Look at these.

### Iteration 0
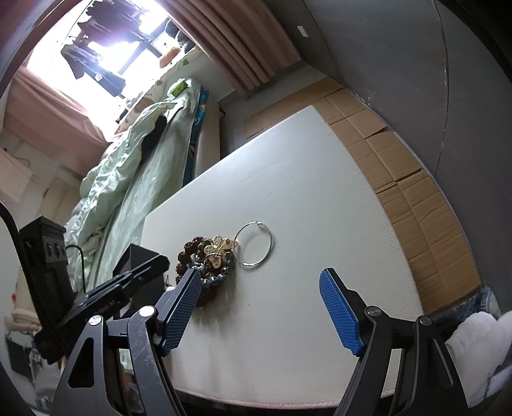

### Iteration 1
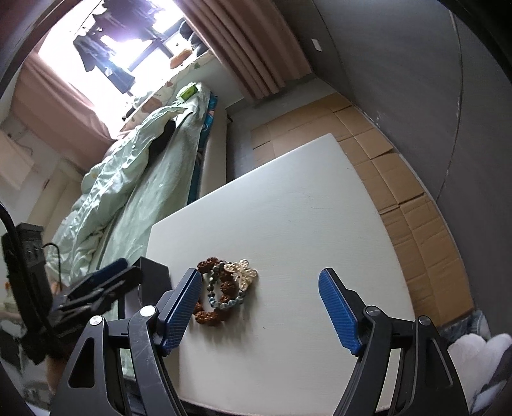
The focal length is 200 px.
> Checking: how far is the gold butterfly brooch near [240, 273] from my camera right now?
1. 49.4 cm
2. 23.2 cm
2
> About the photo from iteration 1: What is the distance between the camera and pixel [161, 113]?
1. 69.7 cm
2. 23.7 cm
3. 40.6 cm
1
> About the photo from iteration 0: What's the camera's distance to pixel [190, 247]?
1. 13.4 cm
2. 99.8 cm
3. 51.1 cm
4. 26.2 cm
4
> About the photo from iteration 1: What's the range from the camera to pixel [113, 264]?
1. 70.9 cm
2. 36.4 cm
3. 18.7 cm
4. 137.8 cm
3
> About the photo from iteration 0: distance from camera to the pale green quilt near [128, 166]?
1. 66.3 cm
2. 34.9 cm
1
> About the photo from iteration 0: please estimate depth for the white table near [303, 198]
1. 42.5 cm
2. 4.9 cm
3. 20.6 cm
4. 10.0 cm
3
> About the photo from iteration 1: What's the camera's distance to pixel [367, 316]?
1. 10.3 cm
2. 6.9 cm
2
